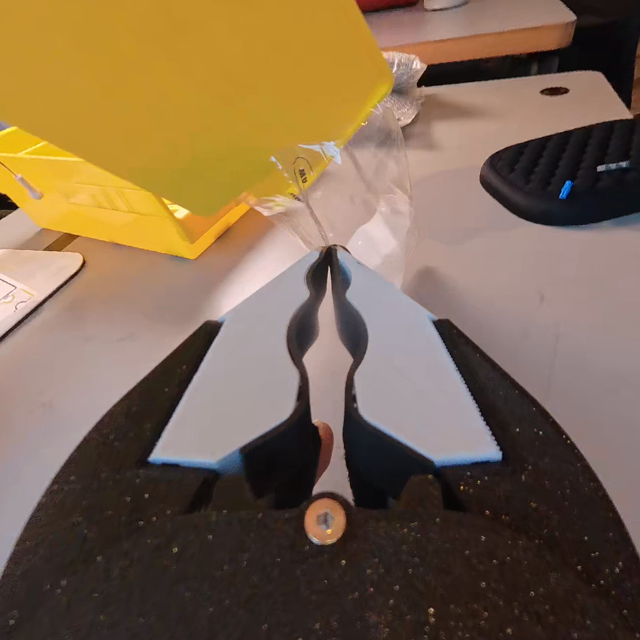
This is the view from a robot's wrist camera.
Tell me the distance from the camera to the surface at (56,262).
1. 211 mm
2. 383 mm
2. 383 mm
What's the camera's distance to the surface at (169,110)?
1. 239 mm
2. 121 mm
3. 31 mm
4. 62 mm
2. 121 mm
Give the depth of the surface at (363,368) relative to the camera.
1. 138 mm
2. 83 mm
2. 83 mm
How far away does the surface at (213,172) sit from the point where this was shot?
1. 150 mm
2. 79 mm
1. 150 mm
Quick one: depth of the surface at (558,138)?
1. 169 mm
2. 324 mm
2. 324 mm
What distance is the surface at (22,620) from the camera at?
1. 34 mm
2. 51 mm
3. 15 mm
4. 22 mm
2. 51 mm
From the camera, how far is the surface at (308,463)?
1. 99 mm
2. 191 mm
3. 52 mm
2. 191 mm
